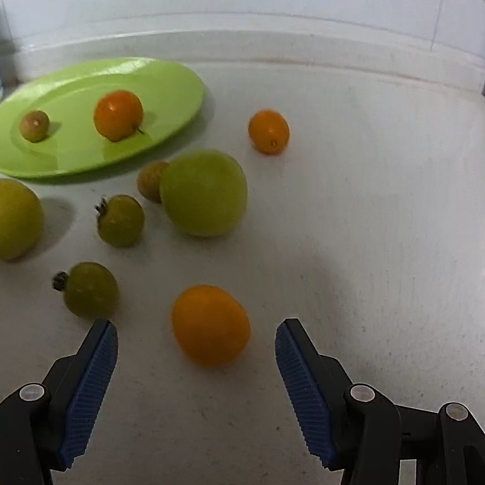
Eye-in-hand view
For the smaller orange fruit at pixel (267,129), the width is 3.1cm.
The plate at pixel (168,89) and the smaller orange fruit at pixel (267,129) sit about 12.5cm from each other.
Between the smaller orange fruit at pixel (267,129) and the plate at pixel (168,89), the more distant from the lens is the plate.
